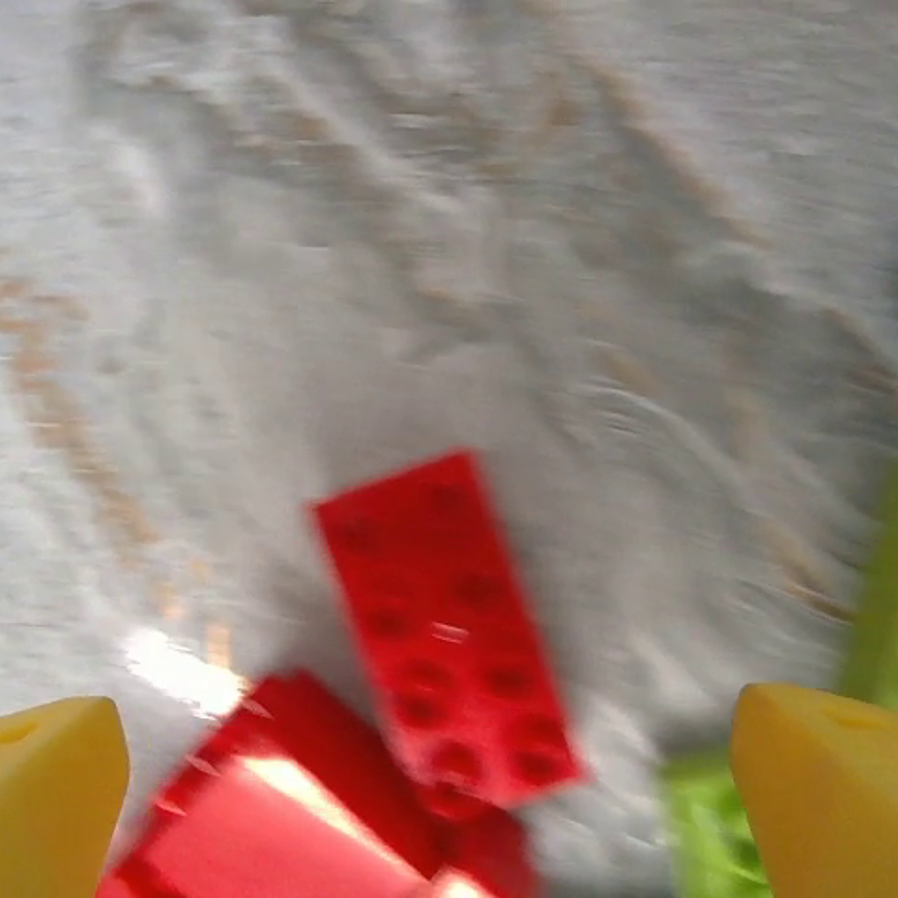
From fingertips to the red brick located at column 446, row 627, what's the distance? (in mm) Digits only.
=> 38
